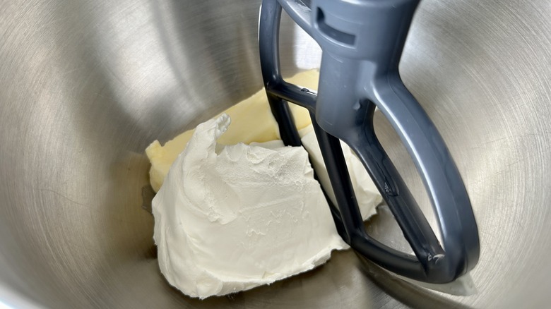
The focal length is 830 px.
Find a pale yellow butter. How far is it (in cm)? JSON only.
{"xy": [240, 128], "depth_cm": 42.6}
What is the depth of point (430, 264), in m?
0.345
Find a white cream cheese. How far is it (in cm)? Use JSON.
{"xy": [239, 216], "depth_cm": 38.4}
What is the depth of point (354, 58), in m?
0.306
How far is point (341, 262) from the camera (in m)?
0.402
